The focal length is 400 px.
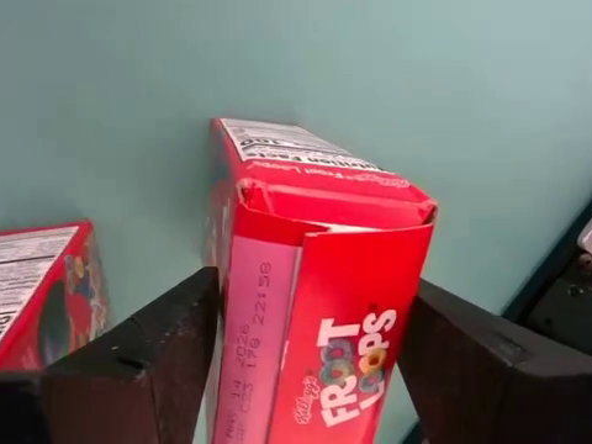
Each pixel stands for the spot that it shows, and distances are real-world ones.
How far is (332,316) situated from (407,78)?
0.144 m

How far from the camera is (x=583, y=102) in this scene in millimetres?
215

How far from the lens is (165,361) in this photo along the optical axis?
65 mm

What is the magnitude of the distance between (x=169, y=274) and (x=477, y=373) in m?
0.165

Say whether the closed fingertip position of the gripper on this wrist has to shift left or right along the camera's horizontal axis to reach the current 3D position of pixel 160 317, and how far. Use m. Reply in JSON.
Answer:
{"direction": "left", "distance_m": 0.029}

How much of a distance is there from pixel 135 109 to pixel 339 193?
127 mm

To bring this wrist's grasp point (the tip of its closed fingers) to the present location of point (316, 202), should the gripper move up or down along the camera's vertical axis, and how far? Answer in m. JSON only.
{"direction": "up", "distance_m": 0.022}

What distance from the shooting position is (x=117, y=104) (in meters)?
0.171

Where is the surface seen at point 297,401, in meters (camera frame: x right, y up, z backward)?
(0.000, -0.042, -0.094)

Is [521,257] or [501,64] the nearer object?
[501,64]

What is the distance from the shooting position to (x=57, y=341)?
120 millimetres

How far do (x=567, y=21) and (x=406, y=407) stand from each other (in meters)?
0.233

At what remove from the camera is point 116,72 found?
166mm

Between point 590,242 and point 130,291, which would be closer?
point 130,291

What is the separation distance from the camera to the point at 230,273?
3.34 inches

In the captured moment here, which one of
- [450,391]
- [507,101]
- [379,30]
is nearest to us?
[450,391]

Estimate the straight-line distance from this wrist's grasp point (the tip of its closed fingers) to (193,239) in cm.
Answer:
10.6

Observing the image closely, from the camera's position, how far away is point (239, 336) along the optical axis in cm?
8.8

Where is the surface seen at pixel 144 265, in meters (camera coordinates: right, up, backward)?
(-0.076, -0.022, -0.198)

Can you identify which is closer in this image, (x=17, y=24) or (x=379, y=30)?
(x=17, y=24)

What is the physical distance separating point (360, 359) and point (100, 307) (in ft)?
0.441

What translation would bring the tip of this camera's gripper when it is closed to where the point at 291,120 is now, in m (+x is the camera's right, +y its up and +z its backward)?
(-0.006, 0.065, -0.079)

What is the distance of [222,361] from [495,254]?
0.196 m

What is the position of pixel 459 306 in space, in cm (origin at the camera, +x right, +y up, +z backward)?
(3.2, -1.7, -8.1)

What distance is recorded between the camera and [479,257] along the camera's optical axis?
23.6cm

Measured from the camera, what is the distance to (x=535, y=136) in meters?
0.217

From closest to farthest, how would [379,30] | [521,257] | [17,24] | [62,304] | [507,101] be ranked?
[62,304], [17,24], [379,30], [507,101], [521,257]
